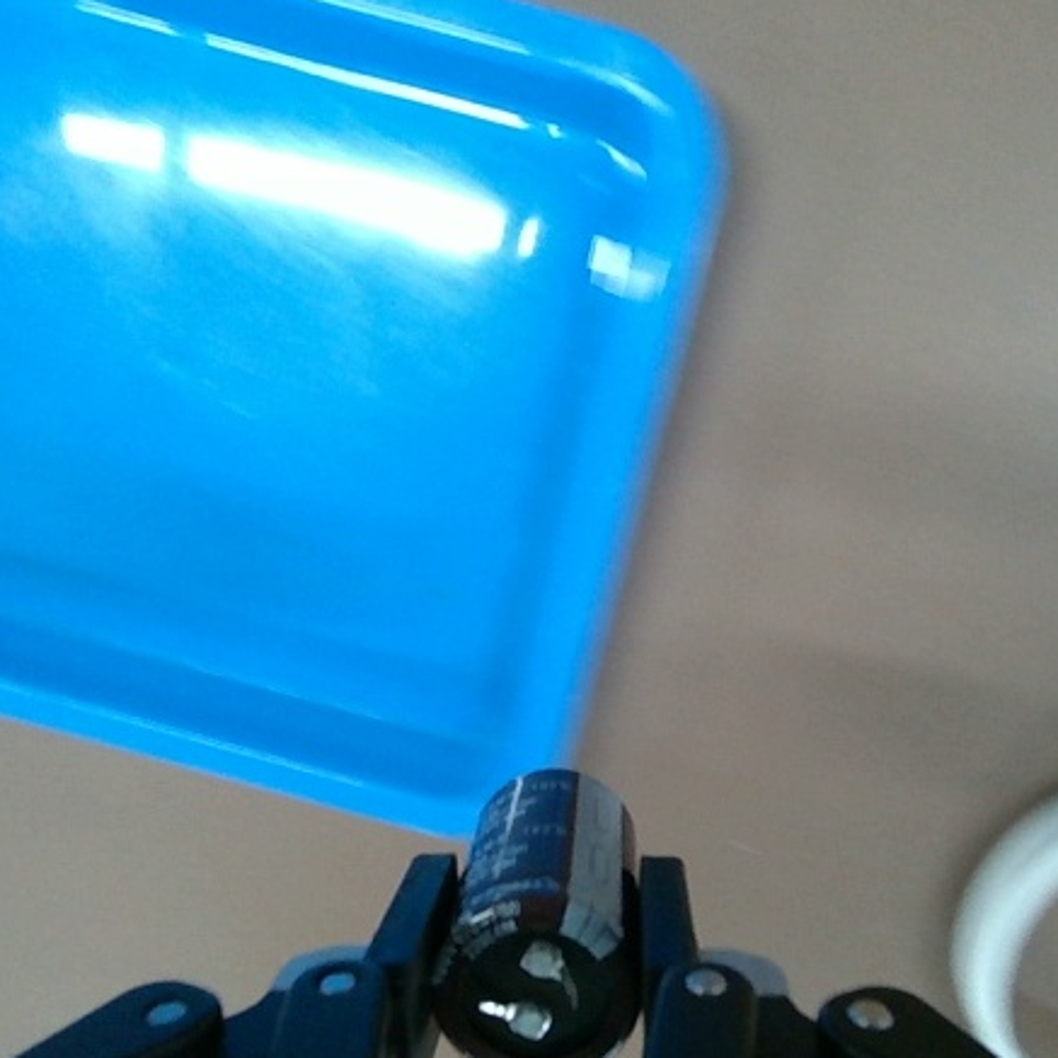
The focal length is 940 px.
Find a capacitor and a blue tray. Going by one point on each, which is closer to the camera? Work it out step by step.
Capacitor: at (538, 959), depth ≈ 12.7 cm
Blue tray: at (253, 325), depth ≈ 31.6 cm
Compare the depths: 12.7 < 31.6
Closer: capacitor
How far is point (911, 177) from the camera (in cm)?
28.9
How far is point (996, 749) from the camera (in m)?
0.339
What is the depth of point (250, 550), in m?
0.340
